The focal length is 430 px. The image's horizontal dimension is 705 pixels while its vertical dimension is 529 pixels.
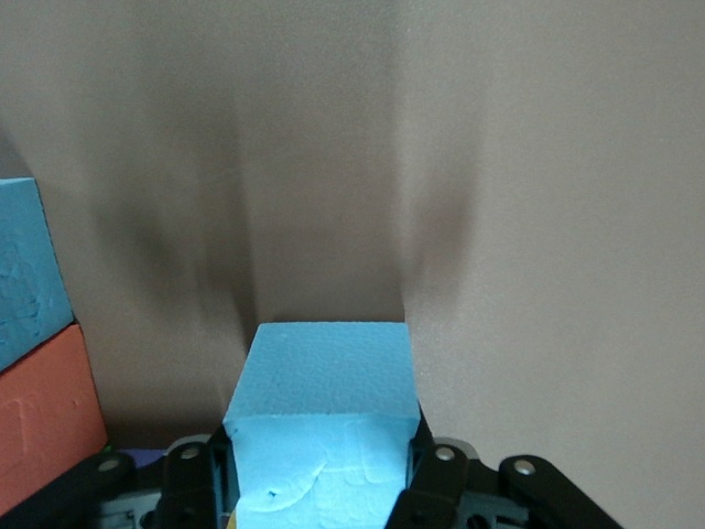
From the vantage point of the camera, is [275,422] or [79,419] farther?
[79,419]

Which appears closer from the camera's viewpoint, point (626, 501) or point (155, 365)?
point (155, 365)

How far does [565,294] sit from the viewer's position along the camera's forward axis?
170mm

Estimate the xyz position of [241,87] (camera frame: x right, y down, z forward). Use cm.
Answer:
(-3.9, -6.2, 14.6)

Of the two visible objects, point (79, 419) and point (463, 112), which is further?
point (79, 419)

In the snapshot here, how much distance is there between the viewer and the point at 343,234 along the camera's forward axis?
162 mm

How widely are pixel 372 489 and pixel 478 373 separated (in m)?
0.074

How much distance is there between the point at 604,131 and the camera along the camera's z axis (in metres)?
0.149

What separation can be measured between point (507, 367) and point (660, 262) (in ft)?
0.236

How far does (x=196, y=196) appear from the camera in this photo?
0.518ft

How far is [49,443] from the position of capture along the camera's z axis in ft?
0.522

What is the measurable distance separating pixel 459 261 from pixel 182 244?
0.352ft

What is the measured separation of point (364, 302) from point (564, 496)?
9.5 cm

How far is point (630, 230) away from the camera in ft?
0.527

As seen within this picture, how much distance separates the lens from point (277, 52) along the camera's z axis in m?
0.142

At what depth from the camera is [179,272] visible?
16.8 cm

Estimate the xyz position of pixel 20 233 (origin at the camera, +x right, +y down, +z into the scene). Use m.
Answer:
(-0.119, -0.013, 0.150)
